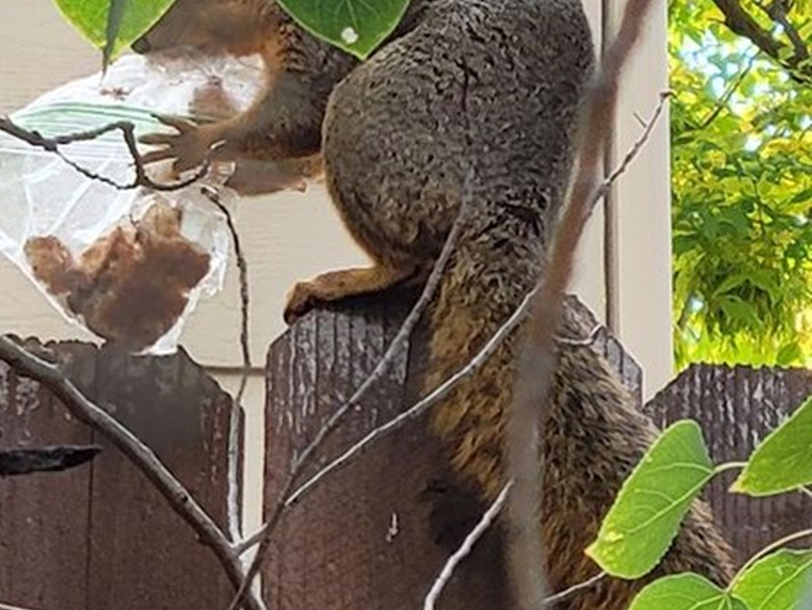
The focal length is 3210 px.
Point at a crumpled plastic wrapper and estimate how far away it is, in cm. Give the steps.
Pixel: (107, 223)
Opposite edges: (29, 276), (256, 63)
Size in pixels = sqrt((256 - 29)**2 + (276 - 63)**2) = 311 px
Real size ~ 10.9 cm
Depth = focal length * real size / size in pixels = 3210 * 10.9 / 311 = 112.5 cm
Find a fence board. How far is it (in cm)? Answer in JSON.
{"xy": [374, 521], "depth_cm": 98.3}
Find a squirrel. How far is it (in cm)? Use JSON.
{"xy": [427, 182], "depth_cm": 120.3}
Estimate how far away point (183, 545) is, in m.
0.974
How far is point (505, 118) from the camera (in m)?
1.239
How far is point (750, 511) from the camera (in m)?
1.009
